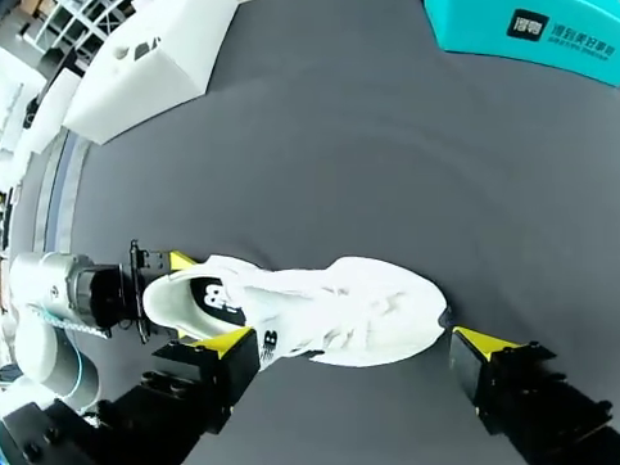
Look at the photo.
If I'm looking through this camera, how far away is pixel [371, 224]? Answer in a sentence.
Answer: In this image, the depth of pixel [371, 224] is roughly 28.9 centimeters.
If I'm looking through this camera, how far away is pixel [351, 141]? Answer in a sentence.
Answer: In this image, the depth of pixel [351, 141] is roughly 31.1 centimeters.
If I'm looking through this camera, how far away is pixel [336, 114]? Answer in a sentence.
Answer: In this image, the depth of pixel [336, 114] is roughly 32.3 centimeters.
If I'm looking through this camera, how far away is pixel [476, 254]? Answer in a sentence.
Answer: In this image, the depth of pixel [476, 254] is roughly 24.9 centimeters.
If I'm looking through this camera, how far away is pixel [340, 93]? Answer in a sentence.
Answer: In this image, the depth of pixel [340, 93] is roughly 32.7 centimeters.
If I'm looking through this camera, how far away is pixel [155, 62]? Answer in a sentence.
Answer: In this image, the depth of pixel [155, 62] is roughly 30.1 centimeters.
